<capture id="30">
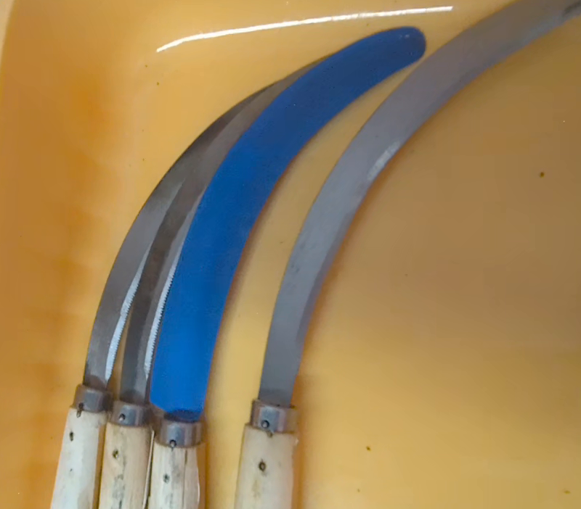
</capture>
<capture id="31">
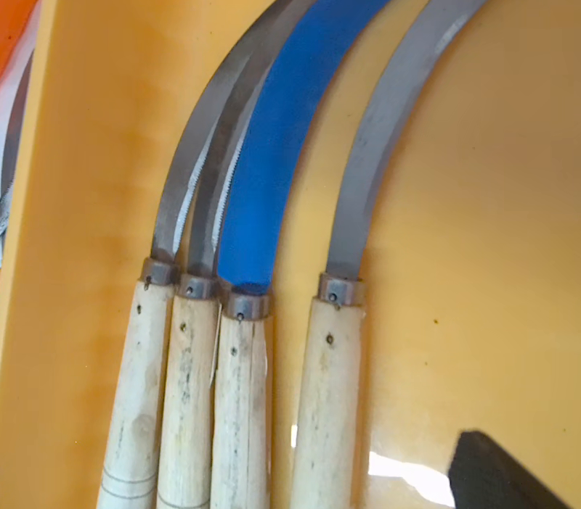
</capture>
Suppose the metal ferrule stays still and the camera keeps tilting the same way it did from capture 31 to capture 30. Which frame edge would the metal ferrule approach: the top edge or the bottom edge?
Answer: the bottom edge
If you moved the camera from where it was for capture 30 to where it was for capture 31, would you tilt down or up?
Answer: down
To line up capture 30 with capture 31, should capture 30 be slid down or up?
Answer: up
